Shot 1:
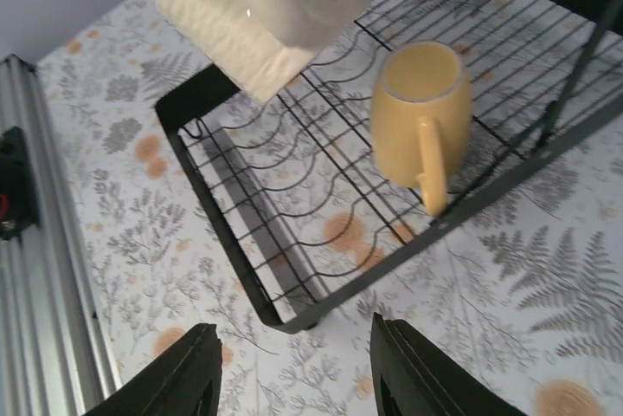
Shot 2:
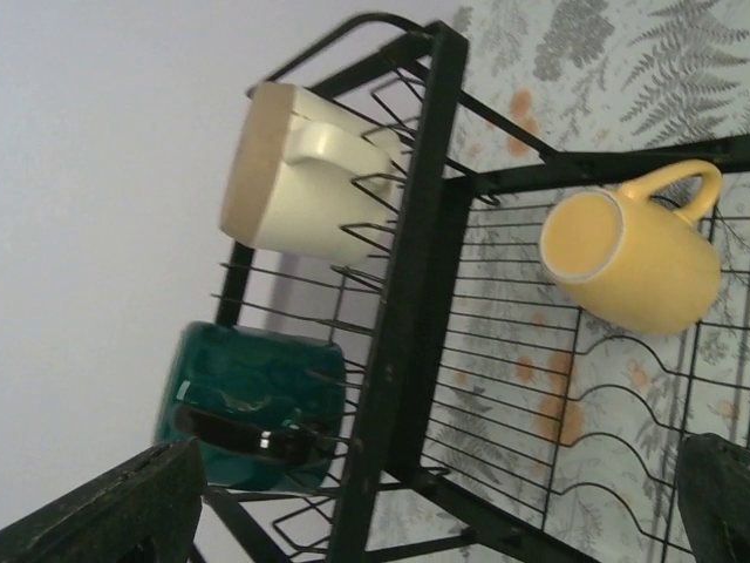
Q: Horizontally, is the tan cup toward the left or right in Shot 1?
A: Right
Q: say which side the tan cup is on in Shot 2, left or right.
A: Right
